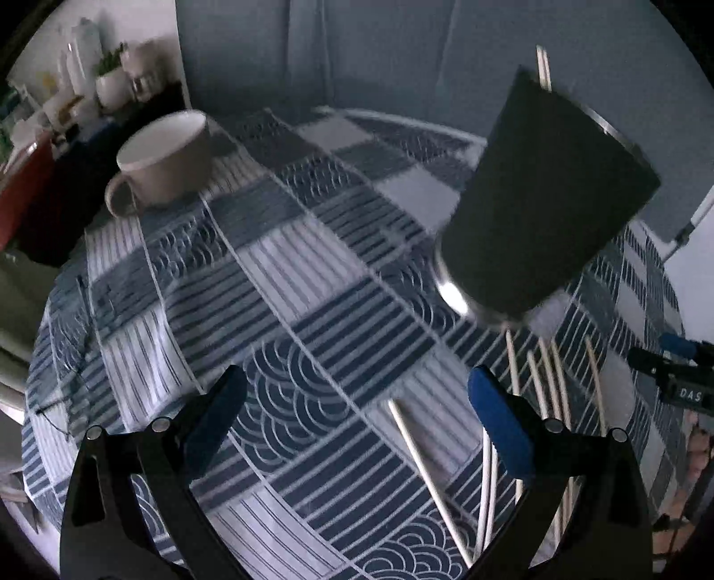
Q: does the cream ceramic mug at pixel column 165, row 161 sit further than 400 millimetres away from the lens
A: no
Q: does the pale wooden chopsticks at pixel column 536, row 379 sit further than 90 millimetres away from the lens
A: yes
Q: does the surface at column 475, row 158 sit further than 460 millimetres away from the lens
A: no
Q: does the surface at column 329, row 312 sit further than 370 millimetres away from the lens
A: no
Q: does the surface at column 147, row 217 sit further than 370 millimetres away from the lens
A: no
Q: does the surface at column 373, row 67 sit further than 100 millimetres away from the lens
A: yes
